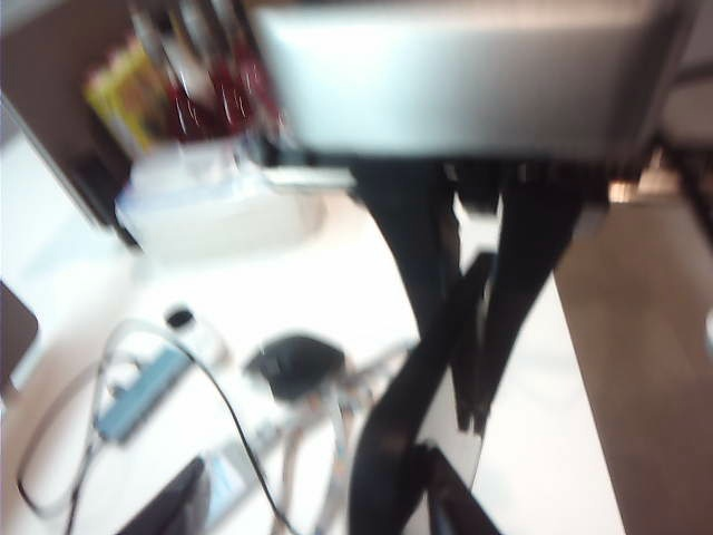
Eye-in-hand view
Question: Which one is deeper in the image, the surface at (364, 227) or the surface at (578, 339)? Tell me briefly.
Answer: The surface at (578, 339) is farther.

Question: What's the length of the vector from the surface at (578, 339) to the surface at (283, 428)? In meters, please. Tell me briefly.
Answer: Approximately 1.159 m.

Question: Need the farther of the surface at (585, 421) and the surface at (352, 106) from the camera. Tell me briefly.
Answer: That's the surface at (585, 421).

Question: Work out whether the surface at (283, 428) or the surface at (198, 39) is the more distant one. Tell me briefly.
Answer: The surface at (198, 39) is the farther one.

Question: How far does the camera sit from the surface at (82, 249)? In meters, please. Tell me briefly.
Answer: Looks like 0.931 m.

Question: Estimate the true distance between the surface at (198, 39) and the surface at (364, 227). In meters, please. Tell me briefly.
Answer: About 0.403 m, straight-line.

